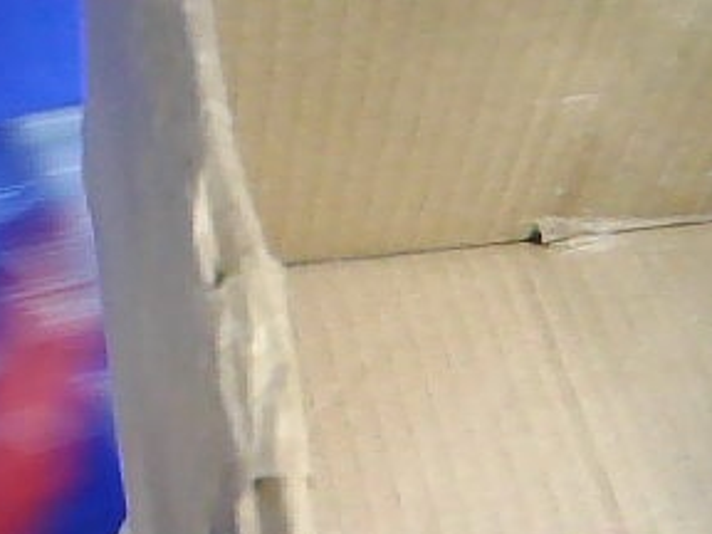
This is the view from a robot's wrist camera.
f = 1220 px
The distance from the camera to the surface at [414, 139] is 12.5 in.
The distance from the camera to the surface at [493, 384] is 13.2 in.
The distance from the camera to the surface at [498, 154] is 13.0 in.
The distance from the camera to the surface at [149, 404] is 6.3 in.
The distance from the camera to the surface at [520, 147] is 13.1 in.
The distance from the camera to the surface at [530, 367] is 13.4 in.
